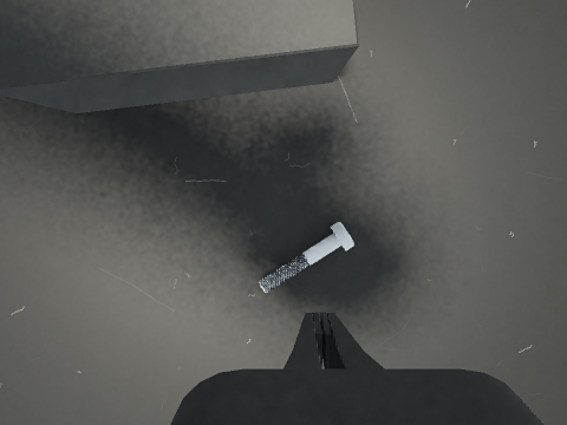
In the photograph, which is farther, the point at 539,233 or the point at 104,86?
the point at 539,233

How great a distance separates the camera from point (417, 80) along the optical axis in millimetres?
226

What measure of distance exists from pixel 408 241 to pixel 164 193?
0.135m

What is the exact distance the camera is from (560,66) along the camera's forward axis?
0.227 metres

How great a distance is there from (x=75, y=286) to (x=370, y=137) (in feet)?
0.590

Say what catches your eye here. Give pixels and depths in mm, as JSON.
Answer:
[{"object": "bolt", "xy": [310, 256], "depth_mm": 224}]

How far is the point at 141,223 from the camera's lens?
0.232 meters

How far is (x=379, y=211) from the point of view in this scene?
23.4cm

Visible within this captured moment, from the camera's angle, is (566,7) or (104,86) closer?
(104,86)

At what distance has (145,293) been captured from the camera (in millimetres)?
237

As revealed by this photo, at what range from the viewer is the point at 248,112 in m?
0.226

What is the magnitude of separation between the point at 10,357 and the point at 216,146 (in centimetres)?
16.4

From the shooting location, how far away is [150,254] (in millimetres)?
234

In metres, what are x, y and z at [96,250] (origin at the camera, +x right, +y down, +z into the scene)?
(-0.102, 0.021, 0.233)

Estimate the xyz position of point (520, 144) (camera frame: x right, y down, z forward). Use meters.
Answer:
(0.128, -0.037, 0.231)

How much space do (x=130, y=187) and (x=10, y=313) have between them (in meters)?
0.097

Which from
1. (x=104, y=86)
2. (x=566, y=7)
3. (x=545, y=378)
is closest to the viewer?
(x=104, y=86)

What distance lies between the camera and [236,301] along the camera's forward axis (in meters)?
0.238
